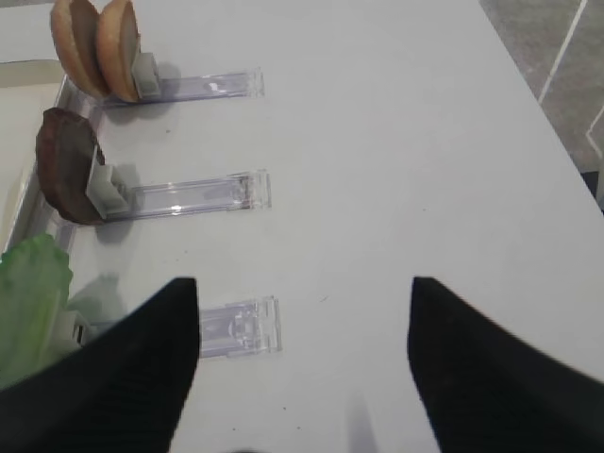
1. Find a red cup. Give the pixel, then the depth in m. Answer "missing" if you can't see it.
missing
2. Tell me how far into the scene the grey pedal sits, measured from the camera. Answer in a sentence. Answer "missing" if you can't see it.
missing
3. Distance of the lettuce from the lens? Answer in a sentence. Answer "missing" if you can't see it.
The depth is 0.278 meters.
